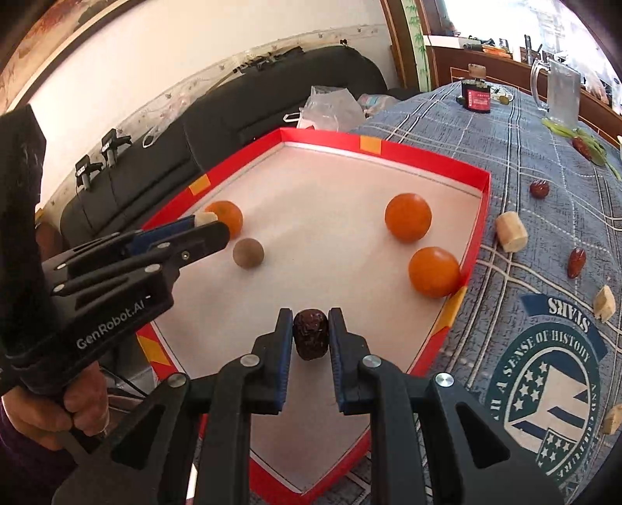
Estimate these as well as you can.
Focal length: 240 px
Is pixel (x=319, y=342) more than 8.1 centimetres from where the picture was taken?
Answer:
yes
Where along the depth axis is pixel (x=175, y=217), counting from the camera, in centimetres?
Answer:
23.1 centimetres
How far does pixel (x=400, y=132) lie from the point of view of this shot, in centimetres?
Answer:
27.1 centimetres
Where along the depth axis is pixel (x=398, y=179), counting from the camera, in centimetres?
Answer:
20.6 centimetres
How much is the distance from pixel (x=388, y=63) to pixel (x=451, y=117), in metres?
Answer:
1.384 metres
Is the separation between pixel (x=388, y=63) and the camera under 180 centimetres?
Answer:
yes
